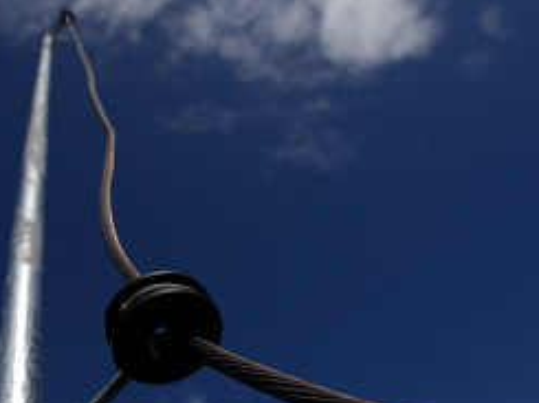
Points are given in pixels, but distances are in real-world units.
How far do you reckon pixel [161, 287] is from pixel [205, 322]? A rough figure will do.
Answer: Around 1 in.
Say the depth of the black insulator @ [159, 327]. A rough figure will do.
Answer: Around 11 in.
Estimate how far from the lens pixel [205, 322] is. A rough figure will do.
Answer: Around 11 in.
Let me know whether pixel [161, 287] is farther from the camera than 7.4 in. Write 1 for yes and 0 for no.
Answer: 1
